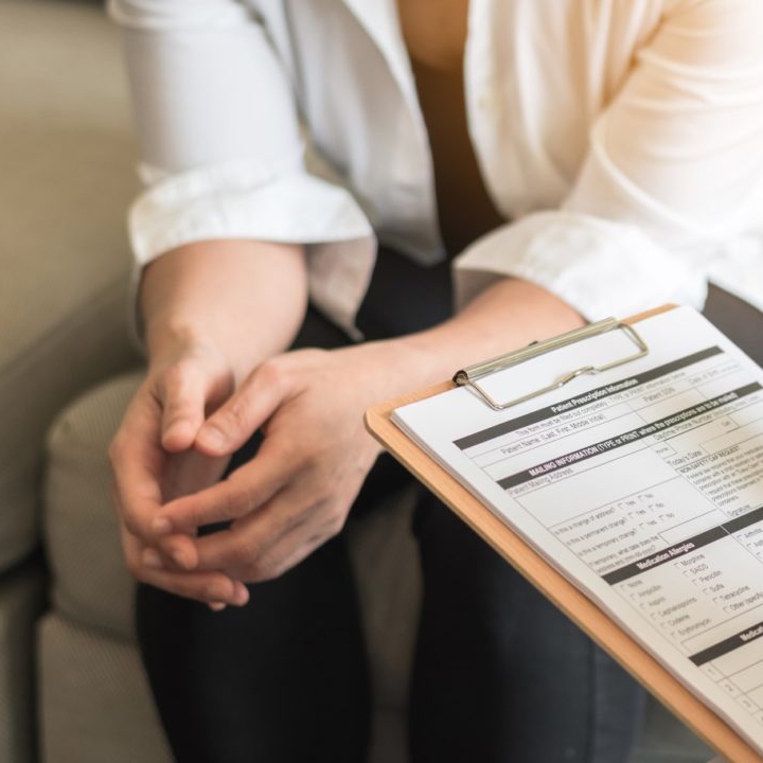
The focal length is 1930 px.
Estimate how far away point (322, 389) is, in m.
1.15
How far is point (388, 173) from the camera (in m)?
1.40
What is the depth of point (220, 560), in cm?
116.6
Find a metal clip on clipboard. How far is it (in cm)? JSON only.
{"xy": [543, 349], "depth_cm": 105.4}
